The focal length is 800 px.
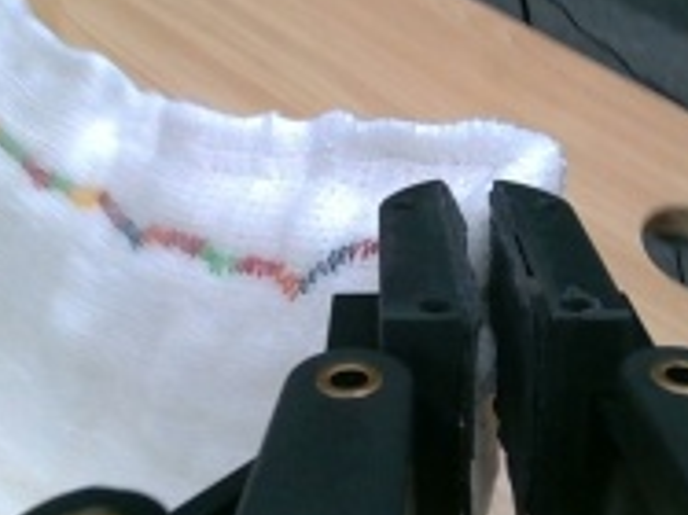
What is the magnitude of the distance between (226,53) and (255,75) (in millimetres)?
22

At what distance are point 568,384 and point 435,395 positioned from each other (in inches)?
0.49

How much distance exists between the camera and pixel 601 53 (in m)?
1.531

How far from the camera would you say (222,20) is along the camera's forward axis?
1.318 feet

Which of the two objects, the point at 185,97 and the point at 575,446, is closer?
the point at 575,446

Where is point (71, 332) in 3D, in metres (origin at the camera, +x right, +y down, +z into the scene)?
(-0.063, 0.017, 0.193)

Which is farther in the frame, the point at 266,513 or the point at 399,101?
the point at 399,101

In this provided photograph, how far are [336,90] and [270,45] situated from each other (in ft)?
0.149

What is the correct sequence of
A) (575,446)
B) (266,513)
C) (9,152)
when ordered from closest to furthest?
(266,513)
(575,446)
(9,152)

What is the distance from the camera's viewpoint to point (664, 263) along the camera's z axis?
325 millimetres

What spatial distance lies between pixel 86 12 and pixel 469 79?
0.631 ft

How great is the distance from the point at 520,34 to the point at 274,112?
0.148 metres

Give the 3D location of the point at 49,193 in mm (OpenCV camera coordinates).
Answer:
(-67, -15, 186)

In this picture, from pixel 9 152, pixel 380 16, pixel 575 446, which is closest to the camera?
pixel 575 446

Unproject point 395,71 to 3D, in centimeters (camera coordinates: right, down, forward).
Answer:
(2.6, -9.2, 38.7)

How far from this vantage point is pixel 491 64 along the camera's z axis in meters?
0.398

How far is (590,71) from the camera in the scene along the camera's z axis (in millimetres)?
400

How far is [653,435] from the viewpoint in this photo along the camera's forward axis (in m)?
0.063

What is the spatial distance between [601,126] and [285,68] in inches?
6.09

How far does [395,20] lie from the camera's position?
41.5 centimetres

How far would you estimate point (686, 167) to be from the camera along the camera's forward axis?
359 mm

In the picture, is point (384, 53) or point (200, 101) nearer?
point (200, 101)

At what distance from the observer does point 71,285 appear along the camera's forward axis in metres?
0.188
